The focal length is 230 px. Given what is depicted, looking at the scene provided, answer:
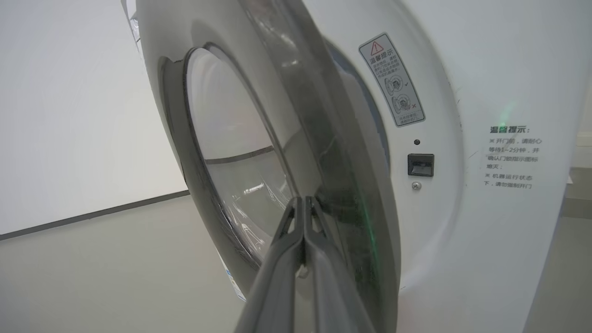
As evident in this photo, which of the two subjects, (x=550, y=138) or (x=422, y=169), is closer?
(x=550, y=138)

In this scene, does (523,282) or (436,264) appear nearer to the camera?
(523,282)

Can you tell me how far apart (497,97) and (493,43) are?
3.4 centimetres

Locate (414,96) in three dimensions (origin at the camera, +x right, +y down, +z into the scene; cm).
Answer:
(10.2, -5.9, 19.3)

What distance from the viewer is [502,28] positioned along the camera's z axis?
0.132 m

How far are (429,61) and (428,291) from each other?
22.6cm

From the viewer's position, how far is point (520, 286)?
6.96 inches

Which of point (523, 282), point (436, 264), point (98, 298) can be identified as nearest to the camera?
point (523, 282)

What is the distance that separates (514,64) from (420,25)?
6.5 centimetres

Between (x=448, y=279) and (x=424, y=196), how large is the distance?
3.32 inches

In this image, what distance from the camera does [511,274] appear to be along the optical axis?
178mm

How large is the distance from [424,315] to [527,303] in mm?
101

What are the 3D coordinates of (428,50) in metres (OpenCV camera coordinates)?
(0.099, -0.086, 0.166)

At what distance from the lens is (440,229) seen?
0.218 m

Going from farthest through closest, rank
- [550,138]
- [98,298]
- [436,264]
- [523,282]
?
[98,298], [436,264], [523,282], [550,138]

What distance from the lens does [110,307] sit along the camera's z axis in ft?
2.400

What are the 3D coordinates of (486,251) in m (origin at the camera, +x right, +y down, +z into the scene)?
(0.160, 0.071, 0.185)

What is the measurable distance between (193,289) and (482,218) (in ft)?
2.753

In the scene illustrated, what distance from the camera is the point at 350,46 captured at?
21.1 centimetres

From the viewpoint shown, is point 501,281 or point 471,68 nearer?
point 471,68

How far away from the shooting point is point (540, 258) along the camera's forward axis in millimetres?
161

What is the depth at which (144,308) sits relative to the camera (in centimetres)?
70.6

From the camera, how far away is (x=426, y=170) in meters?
0.209
